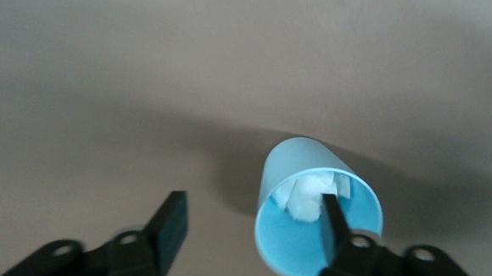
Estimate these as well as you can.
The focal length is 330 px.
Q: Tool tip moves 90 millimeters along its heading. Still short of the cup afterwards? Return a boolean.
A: false
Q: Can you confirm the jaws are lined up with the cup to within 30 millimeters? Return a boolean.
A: false
